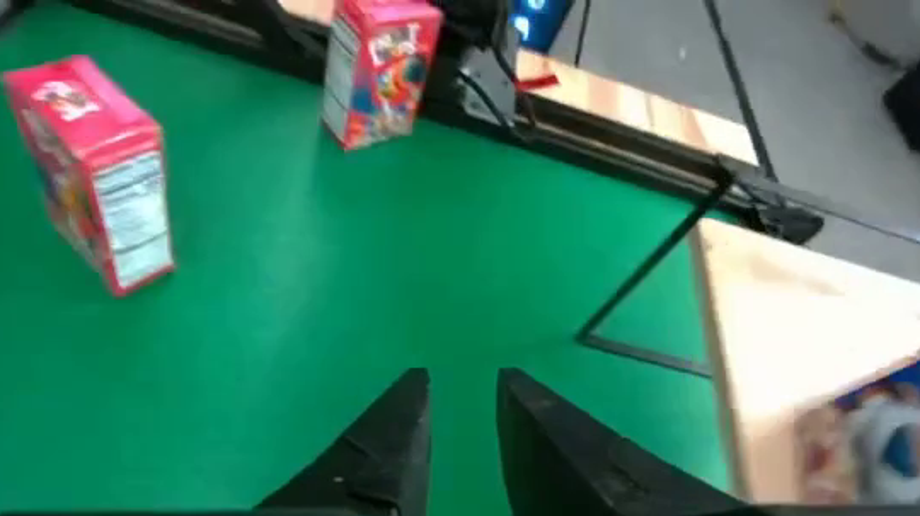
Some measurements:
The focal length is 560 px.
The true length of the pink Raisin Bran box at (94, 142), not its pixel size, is 0.133 meters.
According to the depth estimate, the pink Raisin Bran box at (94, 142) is 0.271 meters from the camera.
